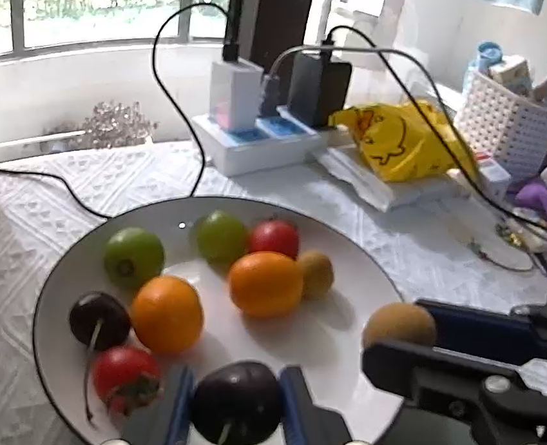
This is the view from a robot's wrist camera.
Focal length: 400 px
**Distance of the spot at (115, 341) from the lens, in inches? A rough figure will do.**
6in

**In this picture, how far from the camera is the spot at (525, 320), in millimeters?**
128mm

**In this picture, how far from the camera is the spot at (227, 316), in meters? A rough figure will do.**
0.20m

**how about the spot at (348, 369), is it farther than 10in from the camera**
No

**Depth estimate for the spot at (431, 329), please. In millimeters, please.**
126mm

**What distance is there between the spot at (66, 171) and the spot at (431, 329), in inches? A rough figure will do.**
11in

